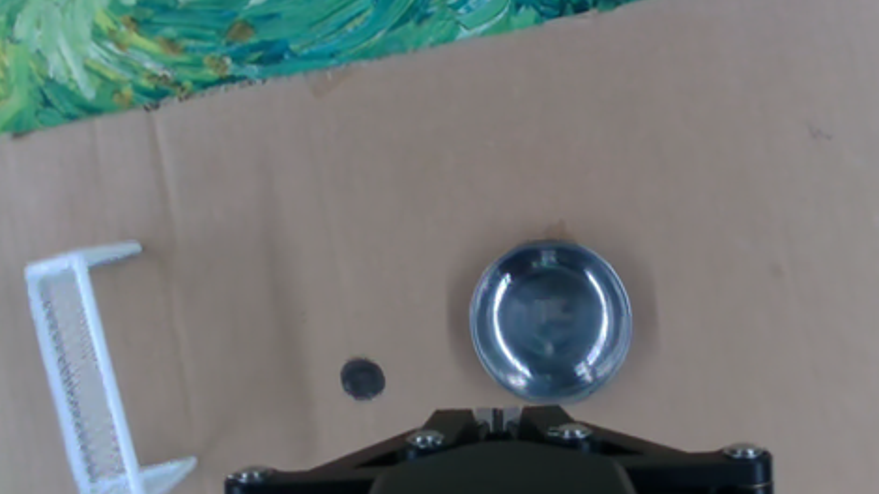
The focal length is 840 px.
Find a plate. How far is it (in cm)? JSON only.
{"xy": [550, 320], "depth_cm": 41.3}
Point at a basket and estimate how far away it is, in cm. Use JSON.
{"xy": [88, 380], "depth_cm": 38.8}
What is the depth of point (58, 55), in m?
0.445
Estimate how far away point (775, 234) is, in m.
0.423
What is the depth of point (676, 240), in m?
0.425
